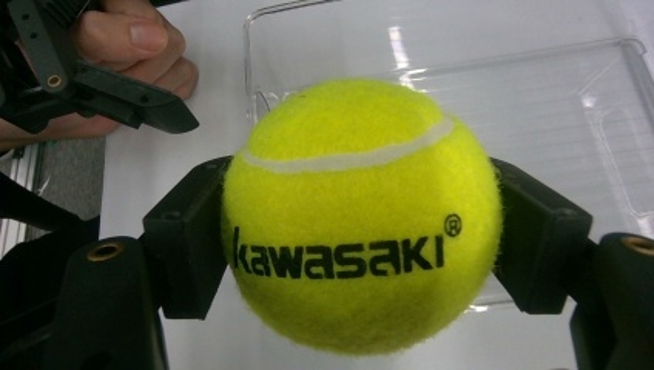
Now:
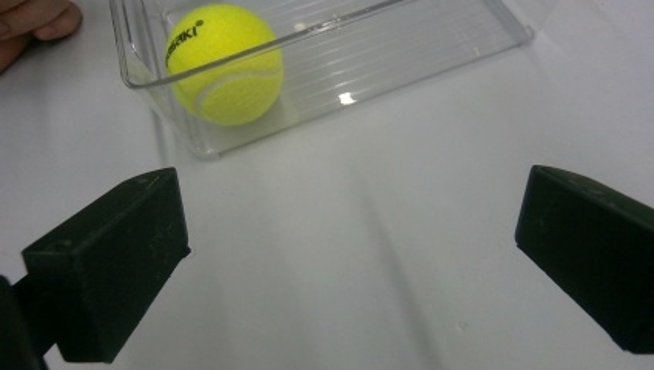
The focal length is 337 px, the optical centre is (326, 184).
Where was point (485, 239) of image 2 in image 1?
out of view
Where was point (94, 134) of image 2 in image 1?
hidden
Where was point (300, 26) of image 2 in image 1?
hidden
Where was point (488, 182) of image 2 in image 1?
out of view
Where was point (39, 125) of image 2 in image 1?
[145, 202]
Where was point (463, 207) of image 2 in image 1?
out of view
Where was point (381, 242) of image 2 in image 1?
out of view
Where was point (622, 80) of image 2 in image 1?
out of view
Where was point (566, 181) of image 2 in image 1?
on the gripper
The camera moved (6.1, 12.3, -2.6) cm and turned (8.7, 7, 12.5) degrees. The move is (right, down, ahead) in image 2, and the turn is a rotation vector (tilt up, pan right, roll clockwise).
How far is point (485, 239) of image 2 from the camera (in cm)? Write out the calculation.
Match in image 1: out of view, so can't triangulate
Depth by eye: about 18.8 cm
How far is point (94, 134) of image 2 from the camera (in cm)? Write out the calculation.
Match in image 1: hidden, so can't triangulate
Depth by eye: about 23.7 cm
